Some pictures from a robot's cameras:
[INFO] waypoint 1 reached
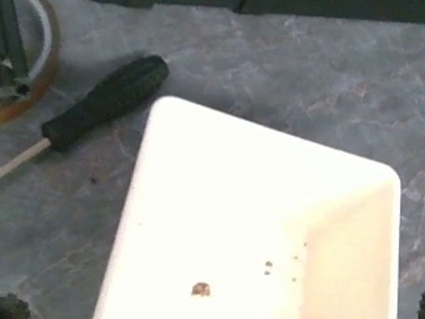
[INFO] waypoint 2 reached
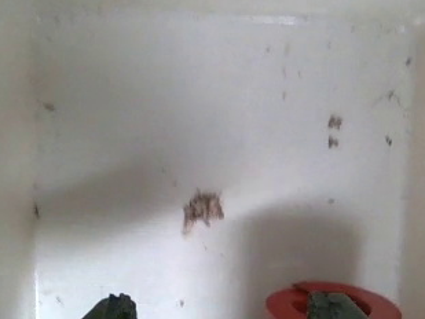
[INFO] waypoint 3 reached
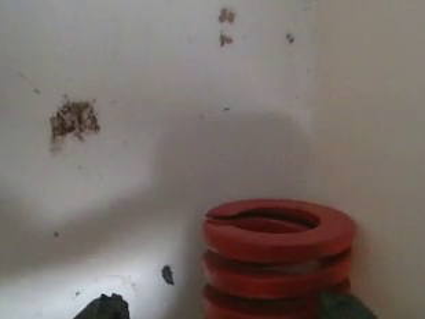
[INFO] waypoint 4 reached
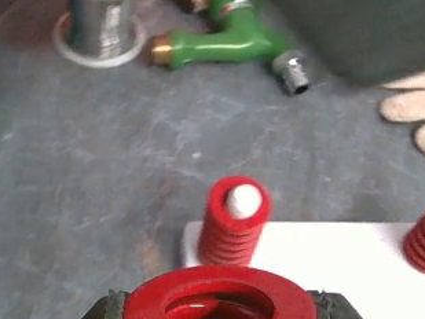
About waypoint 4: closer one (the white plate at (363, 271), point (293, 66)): The white plate at (363, 271).
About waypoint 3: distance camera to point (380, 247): 0.09 meters.
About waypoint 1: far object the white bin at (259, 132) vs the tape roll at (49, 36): The tape roll.
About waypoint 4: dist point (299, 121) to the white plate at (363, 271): 0.12 meters.
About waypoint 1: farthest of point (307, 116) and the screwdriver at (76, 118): Point (307, 116).
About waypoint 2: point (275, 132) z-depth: 0.13 meters.
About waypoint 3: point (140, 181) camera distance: 0.11 meters.
